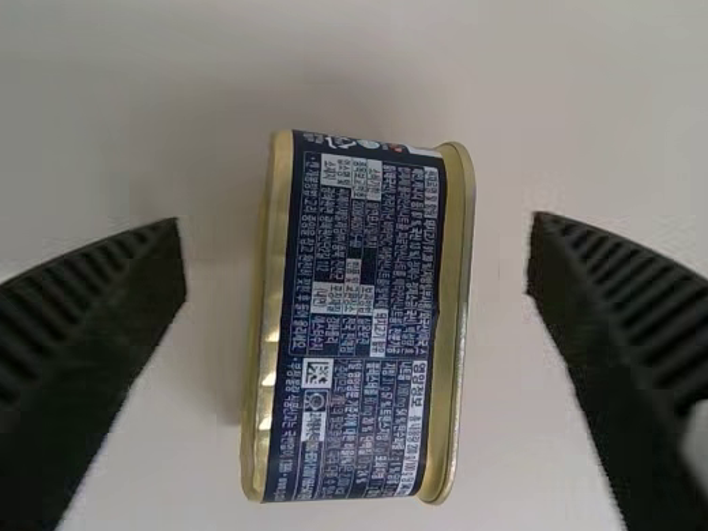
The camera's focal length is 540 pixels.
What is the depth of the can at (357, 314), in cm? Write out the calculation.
True size ≈ 8.8 cm
Edges: (343, 499), (371, 142)
Size in pixels = sqrt((371 - 343)^2 + (499 - 142)^2) = 358 px
Distance = focal length * true size / size in pixels = 540 * 8.8 / 358 = 13.3 cm
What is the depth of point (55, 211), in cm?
15.2
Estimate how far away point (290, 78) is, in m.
0.175
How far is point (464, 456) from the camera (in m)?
0.202
